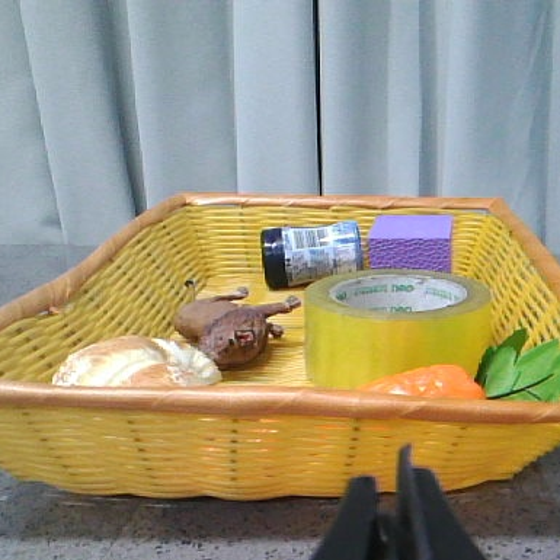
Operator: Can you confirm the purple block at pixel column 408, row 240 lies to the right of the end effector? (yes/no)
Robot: yes
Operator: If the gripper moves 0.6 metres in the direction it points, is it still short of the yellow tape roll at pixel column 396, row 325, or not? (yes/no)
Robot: no
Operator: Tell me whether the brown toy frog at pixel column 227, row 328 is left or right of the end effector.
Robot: Hmm, left.
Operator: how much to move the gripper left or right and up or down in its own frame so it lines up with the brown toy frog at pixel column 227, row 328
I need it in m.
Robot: To line the gripper up with the brown toy frog at pixel column 227, row 328 in its own frame, it should move 0.095 metres to the left and 0.075 metres down.
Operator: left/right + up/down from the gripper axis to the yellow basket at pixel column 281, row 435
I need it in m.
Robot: The alignment correction needed for the yellow basket at pixel column 281, row 435 in gripper coordinates is 0.041 metres to the left and 0.061 metres down.
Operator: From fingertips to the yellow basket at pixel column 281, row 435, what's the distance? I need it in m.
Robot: My estimate: 0.160 metres.
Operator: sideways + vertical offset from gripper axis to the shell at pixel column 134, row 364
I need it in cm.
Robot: To line the gripper up with the shell at pixel column 134, row 364 in its own frame, it should move 11.1 centimetres to the left and 5.2 centimetres down.
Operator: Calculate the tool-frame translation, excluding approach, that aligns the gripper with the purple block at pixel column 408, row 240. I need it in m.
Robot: The in-plane displacement from the gripper axis to the purple block at pixel column 408, row 240 amounts to 0.014 metres to the right and 0.046 metres down.
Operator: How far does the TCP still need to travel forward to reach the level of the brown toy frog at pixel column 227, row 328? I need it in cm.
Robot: Around 29.9 centimetres to go.
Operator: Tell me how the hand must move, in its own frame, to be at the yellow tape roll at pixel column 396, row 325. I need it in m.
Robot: It's 0.004 metres to the right, 0.057 metres down and 0.254 metres forward in the gripper's frame.
